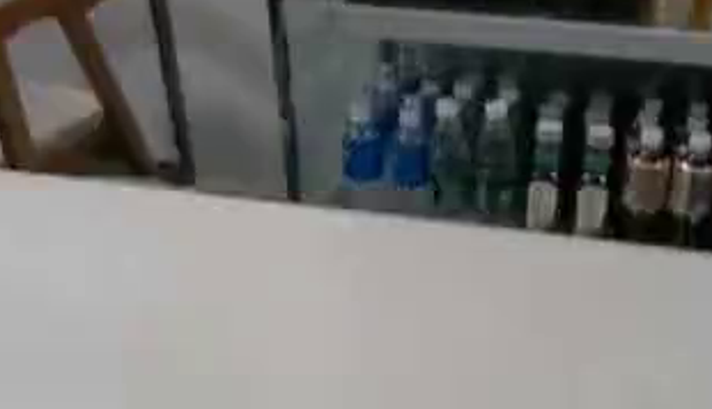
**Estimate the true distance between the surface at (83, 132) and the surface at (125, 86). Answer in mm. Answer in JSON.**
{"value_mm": 614}

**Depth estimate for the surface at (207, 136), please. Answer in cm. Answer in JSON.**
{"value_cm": 203.8}

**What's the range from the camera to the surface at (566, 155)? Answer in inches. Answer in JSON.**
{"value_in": 45.1}

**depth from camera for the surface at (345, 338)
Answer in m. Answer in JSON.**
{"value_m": 0.308}

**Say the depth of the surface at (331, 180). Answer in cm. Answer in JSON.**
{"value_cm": 127.8}

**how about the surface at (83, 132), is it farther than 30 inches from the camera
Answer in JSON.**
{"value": true}

